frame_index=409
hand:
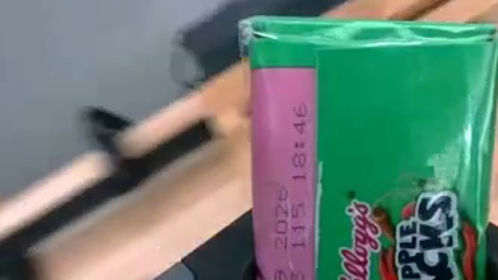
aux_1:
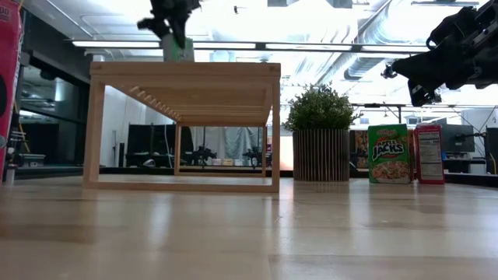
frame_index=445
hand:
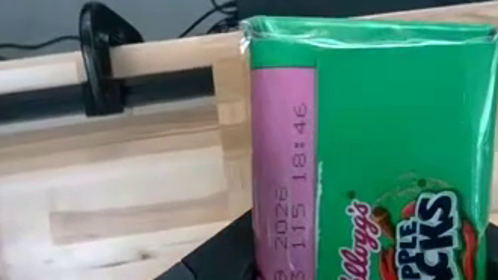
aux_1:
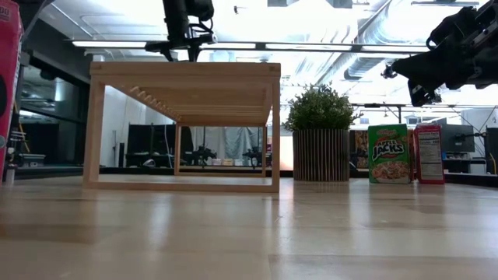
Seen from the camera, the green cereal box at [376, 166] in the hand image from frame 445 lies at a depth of 2.8 in.
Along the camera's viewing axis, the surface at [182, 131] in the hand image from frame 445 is 14.8 in out.
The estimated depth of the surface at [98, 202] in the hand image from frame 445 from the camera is 15.0 in.
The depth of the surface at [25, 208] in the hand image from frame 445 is 15.0 in.
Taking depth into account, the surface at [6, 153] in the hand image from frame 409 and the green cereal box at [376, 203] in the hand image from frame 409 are 55.4 in apart.
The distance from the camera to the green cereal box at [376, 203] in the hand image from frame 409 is 2.8 in.
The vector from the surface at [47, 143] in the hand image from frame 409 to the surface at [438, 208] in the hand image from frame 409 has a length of 53.6 in.
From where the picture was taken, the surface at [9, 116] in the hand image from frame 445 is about 14.9 in away.
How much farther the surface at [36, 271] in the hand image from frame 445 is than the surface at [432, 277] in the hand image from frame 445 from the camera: 12.2 in.
